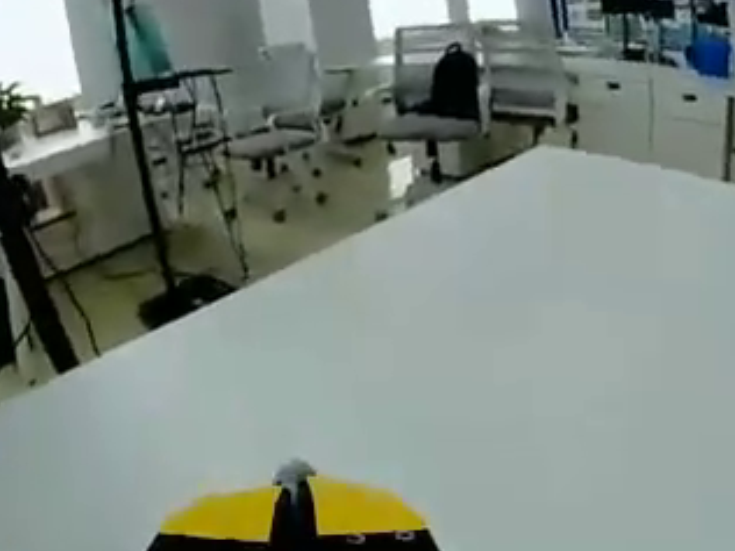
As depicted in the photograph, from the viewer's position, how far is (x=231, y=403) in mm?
296

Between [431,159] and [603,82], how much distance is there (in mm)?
996

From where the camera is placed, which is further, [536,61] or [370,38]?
[370,38]

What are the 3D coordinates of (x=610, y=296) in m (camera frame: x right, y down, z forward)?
(0.203, 0.018, 0.374)

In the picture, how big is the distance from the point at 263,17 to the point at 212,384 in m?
4.33

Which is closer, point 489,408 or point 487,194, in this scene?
point 489,408

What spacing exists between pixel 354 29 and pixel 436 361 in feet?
13.74

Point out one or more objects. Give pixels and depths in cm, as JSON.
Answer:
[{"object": "white table", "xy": [557, 326], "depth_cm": 34.7}]

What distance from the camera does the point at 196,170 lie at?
2959 mm

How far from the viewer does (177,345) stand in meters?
0.36

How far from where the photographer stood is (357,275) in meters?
0.44

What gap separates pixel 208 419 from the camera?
0.926 feet

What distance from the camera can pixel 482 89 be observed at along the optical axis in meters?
2.15

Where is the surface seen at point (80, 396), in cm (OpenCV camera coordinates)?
(-20.1, 8.9, 30.0)

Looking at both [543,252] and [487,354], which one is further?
[543,252]

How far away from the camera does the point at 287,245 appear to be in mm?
2397

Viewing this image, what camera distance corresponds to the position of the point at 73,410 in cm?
28.7

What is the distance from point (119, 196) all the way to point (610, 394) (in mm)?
2723
